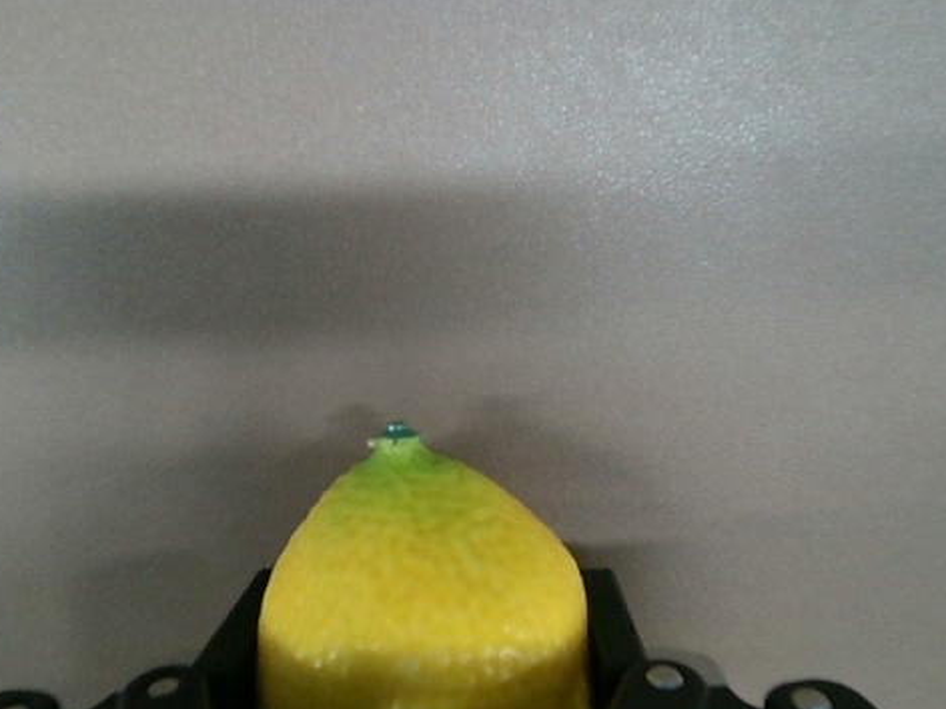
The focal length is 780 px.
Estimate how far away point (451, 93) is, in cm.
14.3
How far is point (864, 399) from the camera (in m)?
0.156
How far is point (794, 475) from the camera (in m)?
0.158
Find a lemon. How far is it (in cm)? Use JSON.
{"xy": [423, 609], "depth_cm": 11.4}
